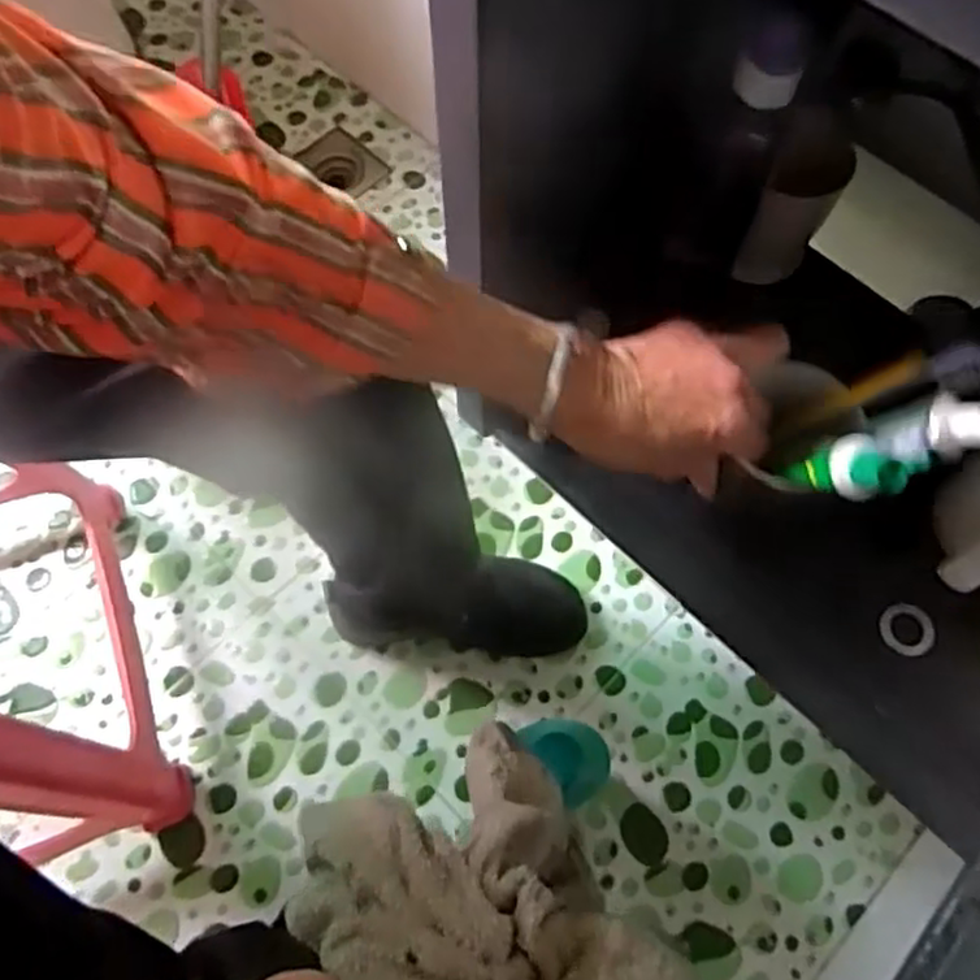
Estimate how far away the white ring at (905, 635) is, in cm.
53.0
